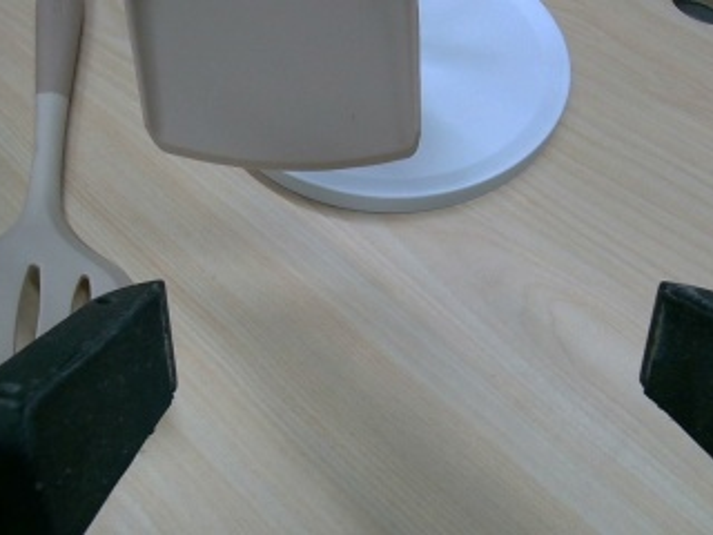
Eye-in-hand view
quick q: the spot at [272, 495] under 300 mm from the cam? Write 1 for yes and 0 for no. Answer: 1
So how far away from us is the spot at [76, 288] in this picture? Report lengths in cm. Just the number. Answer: 21.0
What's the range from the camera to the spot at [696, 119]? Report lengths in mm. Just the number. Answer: 270
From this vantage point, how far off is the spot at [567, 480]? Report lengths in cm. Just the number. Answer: 18.8
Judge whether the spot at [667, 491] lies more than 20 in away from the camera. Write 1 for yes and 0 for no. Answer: 0
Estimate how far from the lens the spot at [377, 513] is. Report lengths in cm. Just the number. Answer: 18.3
